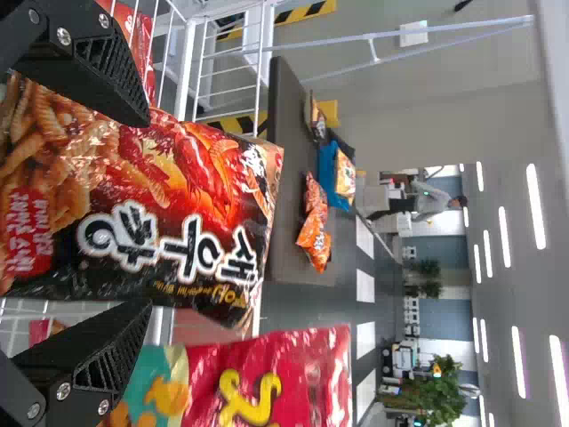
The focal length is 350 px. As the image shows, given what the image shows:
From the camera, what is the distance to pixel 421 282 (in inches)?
443.58

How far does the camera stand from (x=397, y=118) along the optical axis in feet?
5.509

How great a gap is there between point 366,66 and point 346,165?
18.14 inches

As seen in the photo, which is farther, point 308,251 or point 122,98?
point 308,251

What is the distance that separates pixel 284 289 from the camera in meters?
3.075

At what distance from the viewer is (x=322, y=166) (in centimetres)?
149.9

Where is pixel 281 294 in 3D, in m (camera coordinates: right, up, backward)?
(-0.061, -0.714, -3.027)

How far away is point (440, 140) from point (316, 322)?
257.5 centimetres

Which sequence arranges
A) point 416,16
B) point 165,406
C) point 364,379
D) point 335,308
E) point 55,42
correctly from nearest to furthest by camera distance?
1. point 55,42
2. point 165,406
3. point 416,16
4. point 335,308
5. point 364,379

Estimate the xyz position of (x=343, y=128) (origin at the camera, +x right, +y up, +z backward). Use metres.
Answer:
(0.282, 0.426, -1.797)

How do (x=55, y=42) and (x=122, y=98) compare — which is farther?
(x=122, y=98)

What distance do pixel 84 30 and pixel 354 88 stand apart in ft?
5.511

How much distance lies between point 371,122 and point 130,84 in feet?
5.562

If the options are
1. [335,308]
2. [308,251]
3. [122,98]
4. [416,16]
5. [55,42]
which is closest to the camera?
[55,42]

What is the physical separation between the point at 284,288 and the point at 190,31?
2.813 m

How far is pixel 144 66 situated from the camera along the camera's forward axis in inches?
14.11

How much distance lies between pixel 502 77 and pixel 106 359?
1693 millimetres

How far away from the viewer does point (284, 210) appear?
114.7 cm

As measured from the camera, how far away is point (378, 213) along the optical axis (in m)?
6.779

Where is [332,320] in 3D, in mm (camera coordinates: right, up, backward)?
(544, -1368, -4376)

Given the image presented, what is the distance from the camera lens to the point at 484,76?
143.4 centimetres

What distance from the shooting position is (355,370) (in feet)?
17.568

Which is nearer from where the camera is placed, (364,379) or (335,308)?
(335,308)
